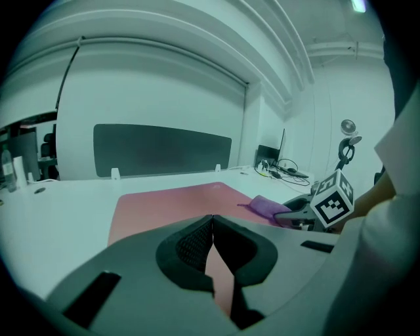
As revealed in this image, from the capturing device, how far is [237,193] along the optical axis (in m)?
0.395

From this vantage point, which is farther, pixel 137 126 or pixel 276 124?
pixel 276 124

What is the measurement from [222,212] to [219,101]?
38.41 inches

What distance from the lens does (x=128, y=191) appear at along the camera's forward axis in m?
0.297

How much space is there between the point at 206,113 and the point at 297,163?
1.714m

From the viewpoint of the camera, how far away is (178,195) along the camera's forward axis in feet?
1.077

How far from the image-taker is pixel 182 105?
2.255 feet

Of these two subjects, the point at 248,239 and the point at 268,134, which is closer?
the point at 248,239

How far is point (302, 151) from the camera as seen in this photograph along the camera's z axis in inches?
52.68

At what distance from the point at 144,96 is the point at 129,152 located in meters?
0.464

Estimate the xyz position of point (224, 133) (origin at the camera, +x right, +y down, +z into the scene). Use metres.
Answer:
(0.143, -0.353, 0.989)

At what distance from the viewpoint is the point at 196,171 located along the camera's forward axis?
1.967ft

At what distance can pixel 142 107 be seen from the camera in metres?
0.538

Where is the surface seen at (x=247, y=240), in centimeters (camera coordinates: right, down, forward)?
(2.7, 5.5, 6.2)

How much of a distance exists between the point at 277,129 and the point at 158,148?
1.640 meters

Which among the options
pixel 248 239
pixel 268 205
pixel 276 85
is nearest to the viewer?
pixel 248 239

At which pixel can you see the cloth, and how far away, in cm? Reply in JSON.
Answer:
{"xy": [268, 206], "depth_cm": 25.2}

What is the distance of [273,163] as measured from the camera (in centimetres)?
120.9
